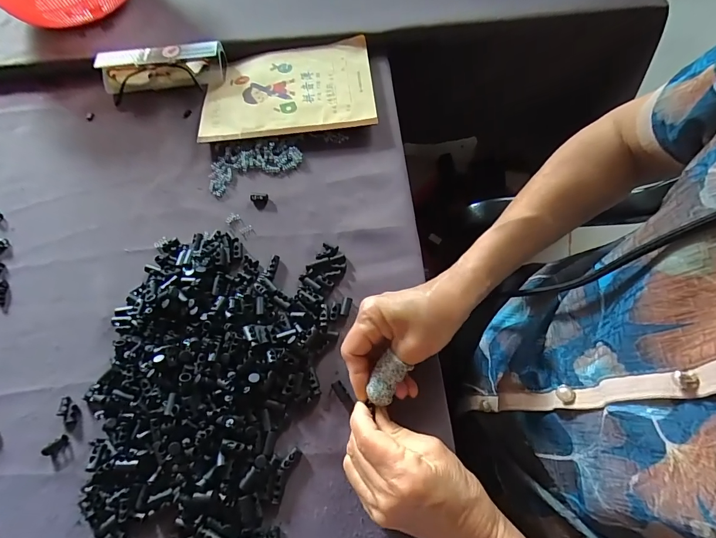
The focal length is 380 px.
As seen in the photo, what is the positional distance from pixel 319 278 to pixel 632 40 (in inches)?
22.34

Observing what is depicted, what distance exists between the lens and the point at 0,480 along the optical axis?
317 mm

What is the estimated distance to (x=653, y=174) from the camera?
322mm

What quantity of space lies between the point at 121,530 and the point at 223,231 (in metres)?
0.269

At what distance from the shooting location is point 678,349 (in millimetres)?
197

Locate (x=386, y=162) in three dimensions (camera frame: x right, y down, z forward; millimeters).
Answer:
(32, -121, 431)

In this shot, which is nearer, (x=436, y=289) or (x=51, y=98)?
(x=436, y=289)

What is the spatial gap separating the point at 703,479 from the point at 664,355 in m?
0.058

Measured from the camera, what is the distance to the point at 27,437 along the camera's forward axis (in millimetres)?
330

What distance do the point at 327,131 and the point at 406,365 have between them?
0.955ft

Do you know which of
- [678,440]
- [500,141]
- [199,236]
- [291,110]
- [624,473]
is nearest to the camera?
[678,440]

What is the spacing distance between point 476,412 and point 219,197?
0.348 metres

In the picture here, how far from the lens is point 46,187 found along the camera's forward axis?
43.5 centimetres

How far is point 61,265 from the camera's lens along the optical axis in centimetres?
39.7

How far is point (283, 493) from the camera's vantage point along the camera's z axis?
11.86 inches

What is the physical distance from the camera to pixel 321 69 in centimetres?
47.7

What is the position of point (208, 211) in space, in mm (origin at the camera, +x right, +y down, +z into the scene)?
(-164, -64, 417)

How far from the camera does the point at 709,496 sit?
16.7 cm

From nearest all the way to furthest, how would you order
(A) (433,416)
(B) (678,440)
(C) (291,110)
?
(B) (678,440) < (A) (433,416) < (C) (291,110)

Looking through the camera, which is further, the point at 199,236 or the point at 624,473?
the point at 199,236

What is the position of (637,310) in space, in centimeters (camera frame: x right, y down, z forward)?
(15.9, 2.4, 21.5)

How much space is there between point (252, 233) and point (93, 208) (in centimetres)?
18.8

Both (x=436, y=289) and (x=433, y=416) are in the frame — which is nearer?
(x=436, y=289)
